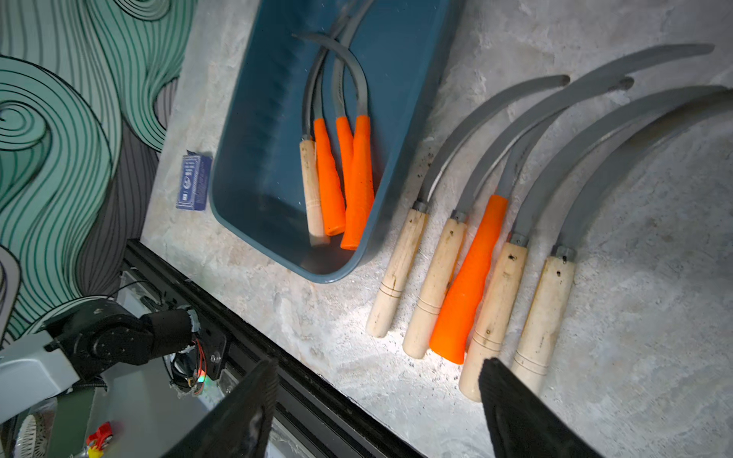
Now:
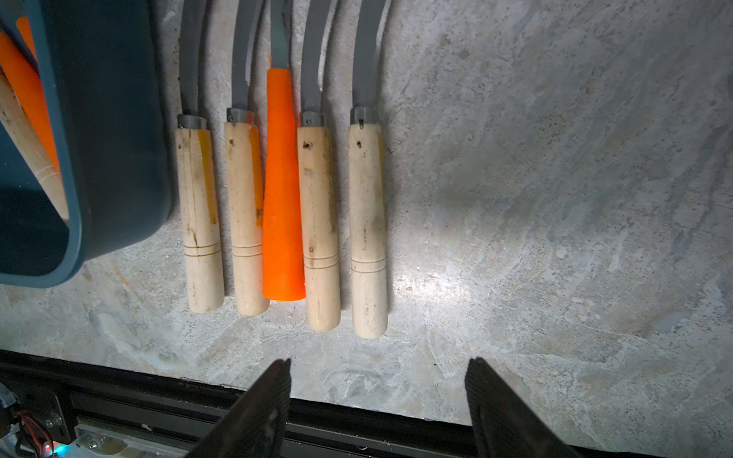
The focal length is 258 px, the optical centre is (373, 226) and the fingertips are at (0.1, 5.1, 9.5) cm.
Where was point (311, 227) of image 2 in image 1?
[494, 315]
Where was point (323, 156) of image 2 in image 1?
[520, 268]
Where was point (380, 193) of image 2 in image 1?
[562, 314]
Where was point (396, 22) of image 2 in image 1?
[610, 197]
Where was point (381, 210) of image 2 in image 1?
[558, 327]
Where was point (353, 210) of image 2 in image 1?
[535, 317]
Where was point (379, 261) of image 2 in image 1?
[546, 367]
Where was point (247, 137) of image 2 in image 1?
[461, 233]
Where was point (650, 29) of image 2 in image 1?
out of view
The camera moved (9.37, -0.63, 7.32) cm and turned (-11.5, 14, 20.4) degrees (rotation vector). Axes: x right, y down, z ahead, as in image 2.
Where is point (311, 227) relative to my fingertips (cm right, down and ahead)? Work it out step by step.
In image 1: (494, 315)
Lens distortion: small
Corrected for the turn = (494, 315) rotated by (11.5, -14, -20.4) degrees = (434, 225)
Parallax in x = 434 - 311 = 123 px
Pixels from centre = 434 - 373 = 61 px
Depth = (focal length * move right - pixels from centre * move ahead) / parallax = (258 * 9.37 - 61 * 7.32) / 123 = (2417.46 - 446.52) / 123 = 1970.94 / 123 = 16.0 cm
Right of the camera = (x - centre x) * depth / focal length = (311 - 373) * 16.0 / 258 = -3.8 cm
Down from the camera = (y - centre y) * depth / focal length = (227 - 226) * 16.0 / 258 = 0.1 cm
From the fingertips = (right, down, depth) - fingertips = (-3.8, 0.1, 16.0) - (0.1, 5.1, 9.5) = (-3.9, -5.0, 6.5) cm
Would closing now pinch that exact spot? no
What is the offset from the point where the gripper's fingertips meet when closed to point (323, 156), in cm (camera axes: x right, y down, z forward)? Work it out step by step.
In image 1: (520, 268)
Lens distortion: small
Corrected for the turn = (520, 268) rotated by (11.5, -14, -20.4) degrees = (443, 177)
Parallax in x = 443 - 323 = 120 px
Pixels from centre = 443 - 373 = 70 px
Depth = (focal length * move right - pixels from centre * move ahead) / parallax = (258 * 9.37 - 70 * 7.32) / 120 = (2417.46 - 512.4) / 120 = 1905.06 / 120 = 15.9 cm
Right of the camera ≈ -3.1 cm
Down from the camera ≈ -4.0 cm
From the fingertips = (right, down, depth) - fingertips = (-3.1, -4.0, 15.9) - (0.1, 5.1, 9.5) = (-3.2, -9.1, 6.4) cm
Would closing now pinch that exact spot? no
